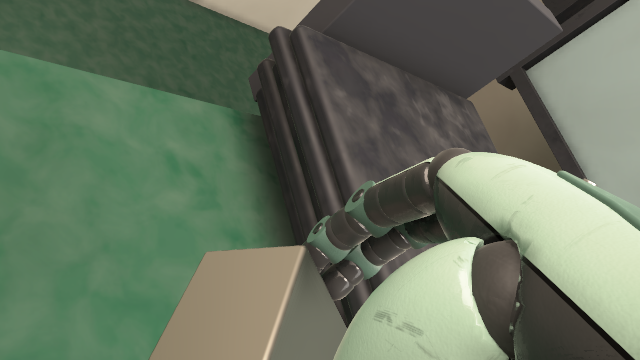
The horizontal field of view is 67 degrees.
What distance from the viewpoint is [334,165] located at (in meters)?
0.45

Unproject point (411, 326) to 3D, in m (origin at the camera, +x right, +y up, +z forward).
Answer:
(0.015, -0.023, 0.077)

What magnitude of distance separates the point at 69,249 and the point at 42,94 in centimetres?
14.9

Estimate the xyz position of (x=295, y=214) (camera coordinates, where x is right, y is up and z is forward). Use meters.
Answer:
(-0.026, -0.037, 0.512)

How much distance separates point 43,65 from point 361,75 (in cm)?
31.6

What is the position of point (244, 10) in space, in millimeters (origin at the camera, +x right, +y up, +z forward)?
(-318, 713, 2036)

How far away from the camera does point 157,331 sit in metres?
0.39

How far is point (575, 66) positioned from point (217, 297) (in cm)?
145.9

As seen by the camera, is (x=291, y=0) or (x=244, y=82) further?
(x=291, y=0)

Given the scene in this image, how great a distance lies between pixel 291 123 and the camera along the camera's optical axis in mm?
516

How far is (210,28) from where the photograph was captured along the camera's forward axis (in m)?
1.92

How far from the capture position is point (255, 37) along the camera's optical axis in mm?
2102

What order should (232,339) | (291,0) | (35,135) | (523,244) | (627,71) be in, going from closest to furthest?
1. (523,244)
2. (232,339)
3. (35,135)
4. (627,71)
5. (291,0)

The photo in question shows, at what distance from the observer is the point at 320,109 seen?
0.47 metres

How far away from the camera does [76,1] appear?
1.52 m

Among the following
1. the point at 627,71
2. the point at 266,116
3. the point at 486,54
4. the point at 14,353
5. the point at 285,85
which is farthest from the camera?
the point at 627,71

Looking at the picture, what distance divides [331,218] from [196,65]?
5.592 feet

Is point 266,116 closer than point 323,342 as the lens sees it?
No

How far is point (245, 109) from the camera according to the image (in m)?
1.81

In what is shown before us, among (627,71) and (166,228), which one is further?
(627,71)

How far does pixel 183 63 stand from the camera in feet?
5.60

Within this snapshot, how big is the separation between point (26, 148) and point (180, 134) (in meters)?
0.15
